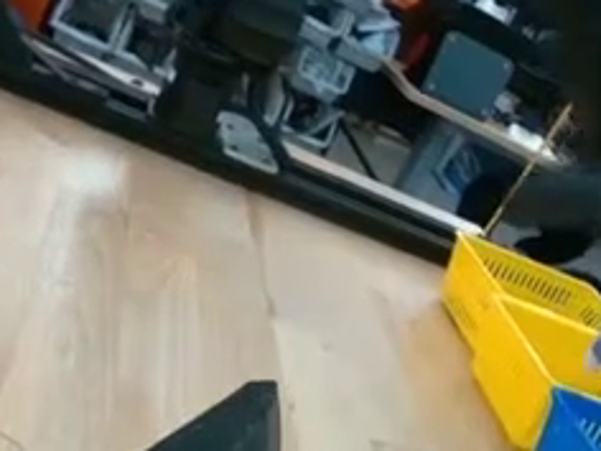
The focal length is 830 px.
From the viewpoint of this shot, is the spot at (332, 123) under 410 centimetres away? Yes
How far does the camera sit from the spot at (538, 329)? 59.5 centimetres
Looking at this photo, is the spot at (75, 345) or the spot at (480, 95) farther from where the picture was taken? The spot at (480, 95)
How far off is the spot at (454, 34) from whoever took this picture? 229.0 centimetres
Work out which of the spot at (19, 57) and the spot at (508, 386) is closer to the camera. The spot at (508, 386)
